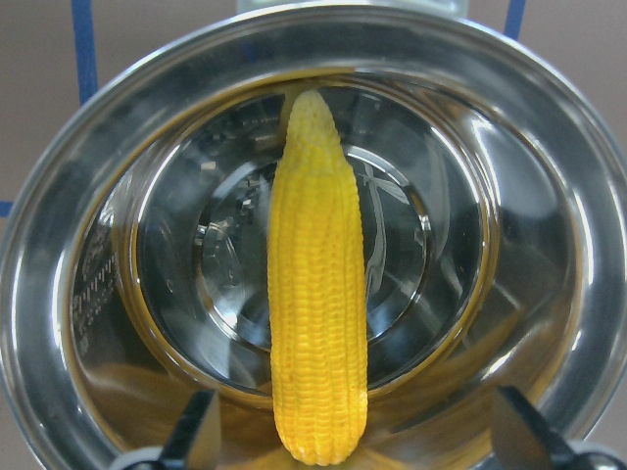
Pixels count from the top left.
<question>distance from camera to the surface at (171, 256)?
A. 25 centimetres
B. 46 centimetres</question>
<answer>A</answer>
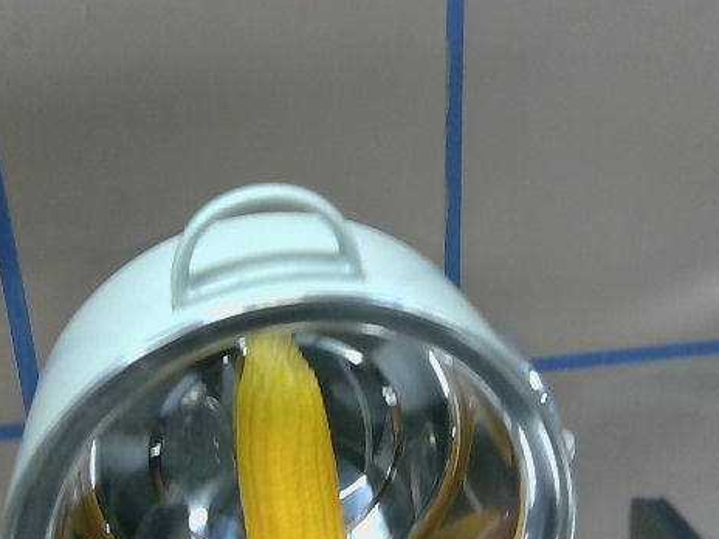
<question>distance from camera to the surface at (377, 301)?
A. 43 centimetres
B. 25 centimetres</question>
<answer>B</answer>
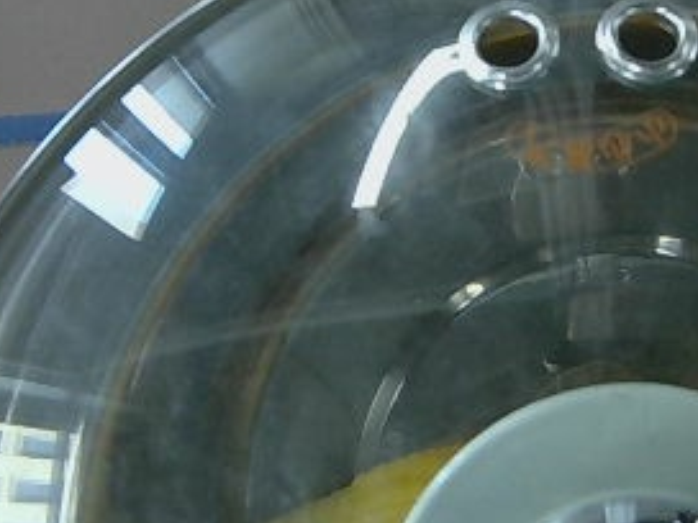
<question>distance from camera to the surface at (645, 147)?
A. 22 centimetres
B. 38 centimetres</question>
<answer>A</answer>
